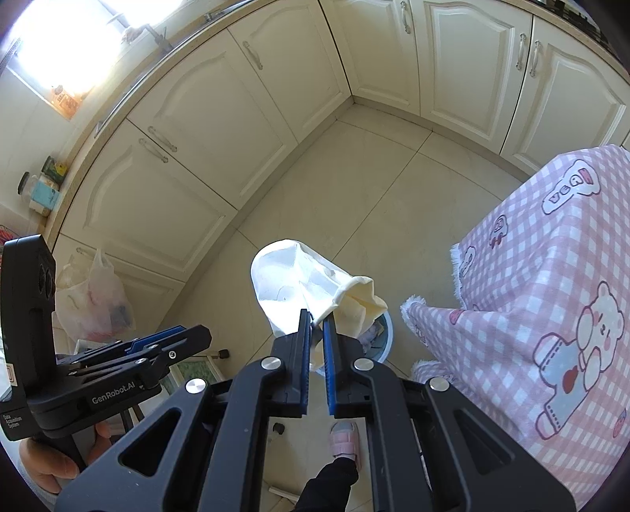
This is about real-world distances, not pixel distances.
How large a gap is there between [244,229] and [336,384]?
1.113 meters

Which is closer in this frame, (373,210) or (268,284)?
(268,284)

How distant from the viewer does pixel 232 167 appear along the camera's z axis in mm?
884

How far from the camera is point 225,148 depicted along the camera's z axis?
31.65 inches

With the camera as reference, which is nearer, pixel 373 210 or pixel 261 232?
pixel 373 210

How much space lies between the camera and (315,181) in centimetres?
107.2

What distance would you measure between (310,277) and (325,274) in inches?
0.45

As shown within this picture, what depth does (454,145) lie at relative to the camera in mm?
900

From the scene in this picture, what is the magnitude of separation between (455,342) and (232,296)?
0.953 metres

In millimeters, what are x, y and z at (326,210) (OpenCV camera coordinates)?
(47, -189, 1006)

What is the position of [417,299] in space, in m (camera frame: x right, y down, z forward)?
(0.209, 0.089, 0.456)

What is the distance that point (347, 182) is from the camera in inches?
40.03

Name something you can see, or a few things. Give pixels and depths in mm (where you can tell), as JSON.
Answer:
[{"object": "filled plastic bag", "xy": [95, 303]}, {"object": "bin", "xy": [388, 335], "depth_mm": 545}, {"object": "crumpled white paper bag", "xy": [291, 284], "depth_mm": 158}, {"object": "pink slipper", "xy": [347, 441], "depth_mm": 653}]

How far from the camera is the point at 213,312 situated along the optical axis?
1034mm

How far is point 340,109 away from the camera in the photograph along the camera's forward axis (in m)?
1.112

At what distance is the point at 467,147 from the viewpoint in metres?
0.865

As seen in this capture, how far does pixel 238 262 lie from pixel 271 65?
851mm

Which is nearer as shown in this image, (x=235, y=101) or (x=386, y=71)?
(x=235, y=101)
